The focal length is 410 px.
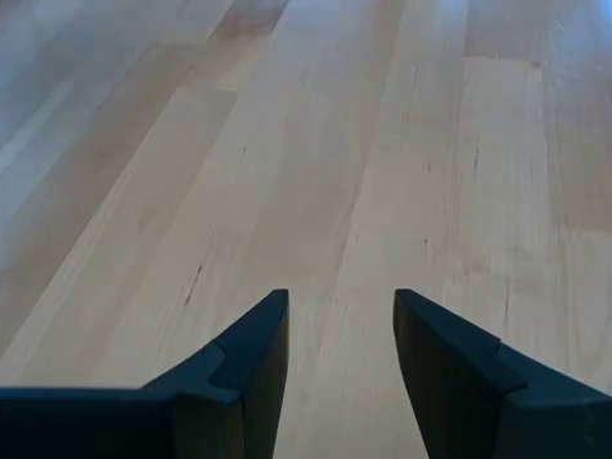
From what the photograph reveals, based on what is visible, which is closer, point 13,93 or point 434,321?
point 434,321

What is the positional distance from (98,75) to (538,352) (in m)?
0.319

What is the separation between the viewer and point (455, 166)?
0.220 meters

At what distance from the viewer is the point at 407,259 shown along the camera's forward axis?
0.626ft

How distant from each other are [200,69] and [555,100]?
228mm

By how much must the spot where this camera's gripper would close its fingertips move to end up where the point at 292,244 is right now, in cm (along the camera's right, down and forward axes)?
(-1.6, -1.3, 9.2)

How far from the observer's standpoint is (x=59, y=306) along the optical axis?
0.629 ft

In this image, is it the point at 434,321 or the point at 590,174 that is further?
the point at 590,174

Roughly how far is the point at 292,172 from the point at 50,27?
0.274 meters

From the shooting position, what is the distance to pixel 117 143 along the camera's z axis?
253 millimetres

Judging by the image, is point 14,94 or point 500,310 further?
point 14,94

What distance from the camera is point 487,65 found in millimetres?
265

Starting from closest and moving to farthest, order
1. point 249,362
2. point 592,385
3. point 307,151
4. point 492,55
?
point 249,362 → point 592,385 → point 307,151 → point 492,55

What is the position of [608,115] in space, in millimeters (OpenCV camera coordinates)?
(170, -64, 231)

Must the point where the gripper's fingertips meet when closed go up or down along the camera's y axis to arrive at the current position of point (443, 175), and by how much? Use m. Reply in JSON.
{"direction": "up", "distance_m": 0.049}

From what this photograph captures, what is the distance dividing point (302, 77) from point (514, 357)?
24.2 cm

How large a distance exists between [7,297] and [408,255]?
0.194 m

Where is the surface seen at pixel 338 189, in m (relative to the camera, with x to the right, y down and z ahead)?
(0.017, -0.021, 0.218)

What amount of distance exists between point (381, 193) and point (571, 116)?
0.121m

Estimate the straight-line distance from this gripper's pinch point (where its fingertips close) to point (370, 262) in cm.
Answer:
8.5

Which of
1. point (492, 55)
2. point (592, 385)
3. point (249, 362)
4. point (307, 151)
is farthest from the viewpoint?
point (492, 55)

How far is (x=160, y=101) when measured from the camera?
0.273 metres

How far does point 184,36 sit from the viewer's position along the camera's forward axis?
0.316 m

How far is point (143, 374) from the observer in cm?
17.0

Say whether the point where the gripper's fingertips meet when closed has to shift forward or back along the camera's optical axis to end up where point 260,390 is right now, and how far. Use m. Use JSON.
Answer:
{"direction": "back", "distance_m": 0.042}

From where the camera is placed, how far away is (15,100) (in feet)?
0.946

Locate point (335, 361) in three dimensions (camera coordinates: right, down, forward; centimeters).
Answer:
(1.2, 5.4, 16.7)
